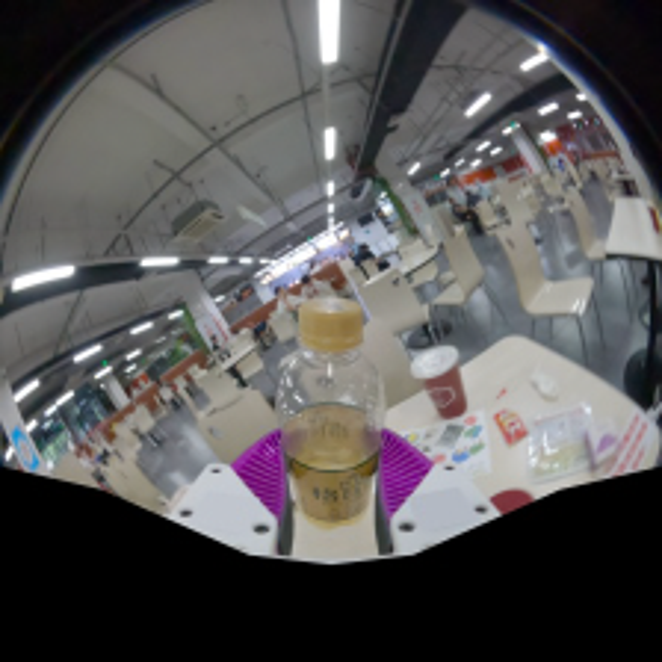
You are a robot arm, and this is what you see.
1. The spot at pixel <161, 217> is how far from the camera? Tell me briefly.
Close to 3.58 m.
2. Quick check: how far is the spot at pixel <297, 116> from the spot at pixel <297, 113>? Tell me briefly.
Estimated: 0.08 m.
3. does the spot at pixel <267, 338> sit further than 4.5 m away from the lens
Yes
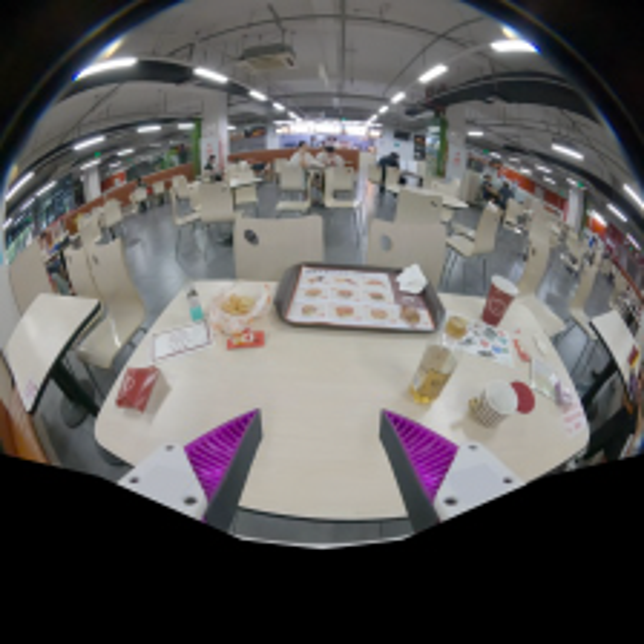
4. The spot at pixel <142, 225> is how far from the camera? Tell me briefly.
Close to 3.99 m.
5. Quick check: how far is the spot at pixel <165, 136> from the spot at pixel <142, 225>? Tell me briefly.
Estimated: 3.43 m.
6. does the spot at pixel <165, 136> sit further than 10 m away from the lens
No
